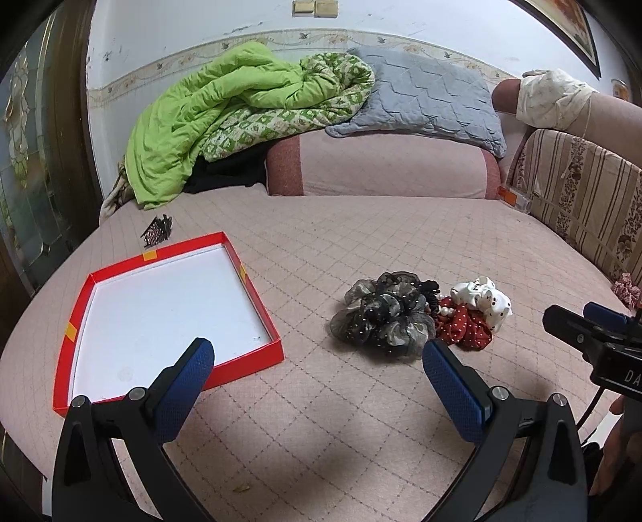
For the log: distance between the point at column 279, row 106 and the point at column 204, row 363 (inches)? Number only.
27.6

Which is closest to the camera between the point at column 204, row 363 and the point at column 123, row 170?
point at column 204, row 363

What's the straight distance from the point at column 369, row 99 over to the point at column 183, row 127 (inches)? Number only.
21.1

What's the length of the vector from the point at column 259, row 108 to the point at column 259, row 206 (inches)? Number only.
13.8

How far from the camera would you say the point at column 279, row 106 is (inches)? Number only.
22.9

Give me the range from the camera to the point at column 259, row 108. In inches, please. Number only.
24.7

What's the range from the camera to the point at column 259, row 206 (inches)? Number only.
22.4

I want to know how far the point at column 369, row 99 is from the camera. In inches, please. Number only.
22.9

